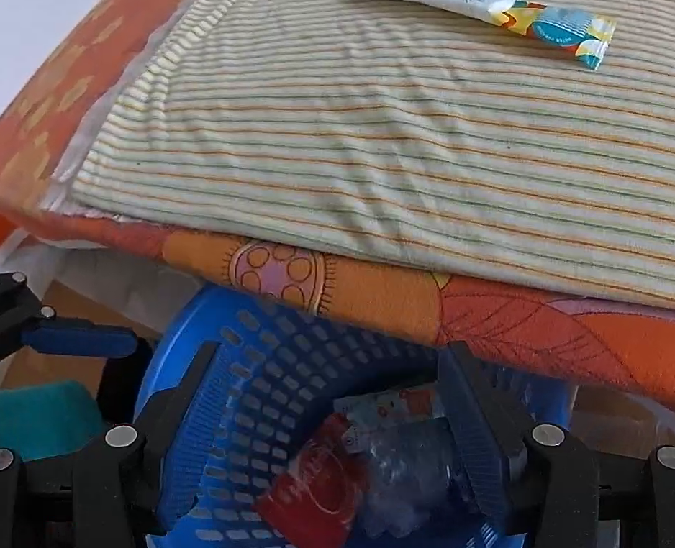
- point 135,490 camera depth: 69 millimeters
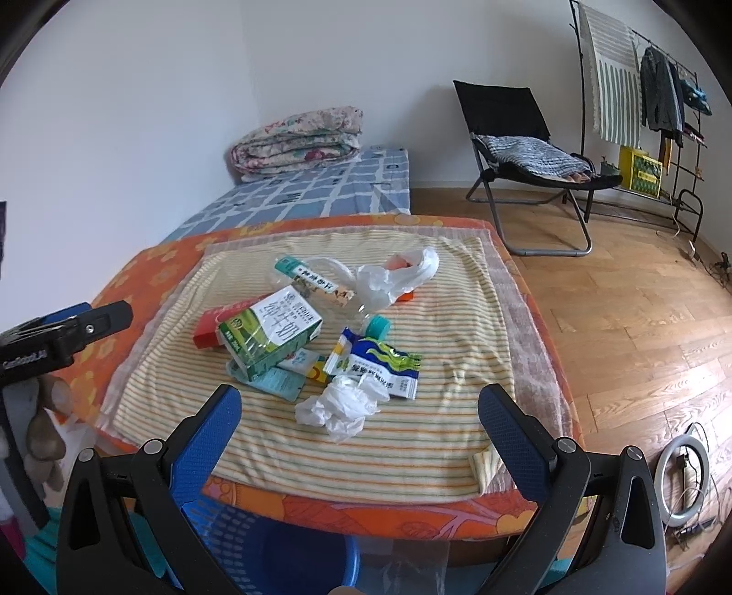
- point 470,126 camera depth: 1187 millimeters
